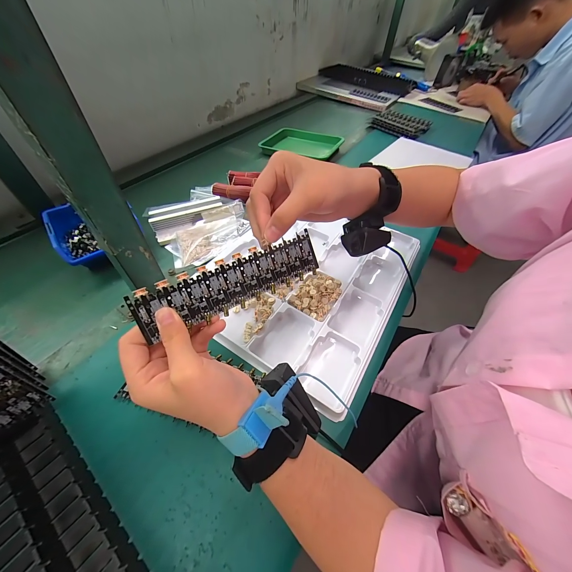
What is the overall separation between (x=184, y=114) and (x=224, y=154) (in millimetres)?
211

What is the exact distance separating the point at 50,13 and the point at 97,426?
710mm

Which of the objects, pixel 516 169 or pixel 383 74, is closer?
pixel 516 169

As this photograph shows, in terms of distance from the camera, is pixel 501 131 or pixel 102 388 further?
pixel 501 131

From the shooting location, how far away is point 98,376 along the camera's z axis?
0.954ft

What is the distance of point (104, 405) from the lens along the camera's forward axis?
26.9 cm

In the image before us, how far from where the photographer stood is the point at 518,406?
0.494 ft

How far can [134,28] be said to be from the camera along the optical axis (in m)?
0.578

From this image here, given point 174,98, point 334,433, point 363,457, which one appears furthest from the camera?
point 174,98

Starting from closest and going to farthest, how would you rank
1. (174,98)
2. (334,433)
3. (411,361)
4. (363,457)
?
(334,433)
(363,457)
(411,361)
(174,98)

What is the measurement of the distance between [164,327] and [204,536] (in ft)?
0.627

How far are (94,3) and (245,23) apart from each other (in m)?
0.480

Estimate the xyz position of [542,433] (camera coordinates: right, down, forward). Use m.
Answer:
(0.142, 0.082, 0.134)

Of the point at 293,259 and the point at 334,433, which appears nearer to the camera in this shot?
the point at 293,259

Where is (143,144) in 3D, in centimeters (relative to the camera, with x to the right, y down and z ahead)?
(-38.8, -38.6, 66.0)

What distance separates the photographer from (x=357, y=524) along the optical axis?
18.5cm

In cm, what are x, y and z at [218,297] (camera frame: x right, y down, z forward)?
(-5.7, 1.0, 20.5)

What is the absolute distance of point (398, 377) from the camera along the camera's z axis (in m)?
0.434

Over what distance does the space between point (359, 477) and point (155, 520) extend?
0.187 meters

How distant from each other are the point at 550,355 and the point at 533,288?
0.197 feet

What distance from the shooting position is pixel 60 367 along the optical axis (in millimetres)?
298

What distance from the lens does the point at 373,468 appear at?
37.7cm

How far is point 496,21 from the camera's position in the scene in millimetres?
852
